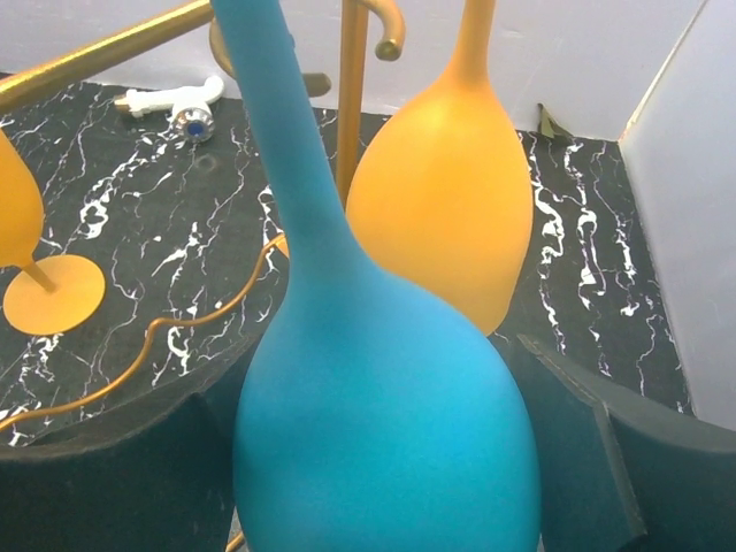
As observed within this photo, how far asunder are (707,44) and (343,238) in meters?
0.51

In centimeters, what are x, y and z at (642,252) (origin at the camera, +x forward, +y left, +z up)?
(48.8, -27.9, 2.4)

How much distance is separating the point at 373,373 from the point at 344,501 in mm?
22

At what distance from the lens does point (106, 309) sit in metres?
0.42

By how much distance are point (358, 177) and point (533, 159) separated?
40.9cm

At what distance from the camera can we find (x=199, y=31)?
1.669ft

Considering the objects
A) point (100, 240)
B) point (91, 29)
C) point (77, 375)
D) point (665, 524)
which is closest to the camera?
point (665, 524)

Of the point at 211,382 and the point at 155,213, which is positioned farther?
the point at 155,213

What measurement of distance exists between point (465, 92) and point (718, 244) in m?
0.35

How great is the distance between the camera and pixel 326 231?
0.08m

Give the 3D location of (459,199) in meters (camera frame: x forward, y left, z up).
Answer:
(0.170, -0.032, 0.026)

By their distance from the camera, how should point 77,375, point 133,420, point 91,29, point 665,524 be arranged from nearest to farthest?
1. point 665,524
2. point 133,420
3. point 77,375
4. point 91,29

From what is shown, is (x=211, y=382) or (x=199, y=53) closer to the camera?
(x=211, y=382)

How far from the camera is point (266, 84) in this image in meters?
0.06

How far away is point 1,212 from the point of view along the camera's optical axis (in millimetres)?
301

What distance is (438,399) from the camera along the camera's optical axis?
3.51 inches

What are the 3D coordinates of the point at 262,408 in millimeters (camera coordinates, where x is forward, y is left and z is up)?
(95, 20, -25)

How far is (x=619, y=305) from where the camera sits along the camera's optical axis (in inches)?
17.85

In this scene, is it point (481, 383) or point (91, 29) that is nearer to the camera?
point (481, 383)

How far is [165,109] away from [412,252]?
45.1 centimetres

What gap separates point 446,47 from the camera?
1.651 feet

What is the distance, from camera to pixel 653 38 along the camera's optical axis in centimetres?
47.3

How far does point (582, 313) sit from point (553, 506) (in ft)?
1.27
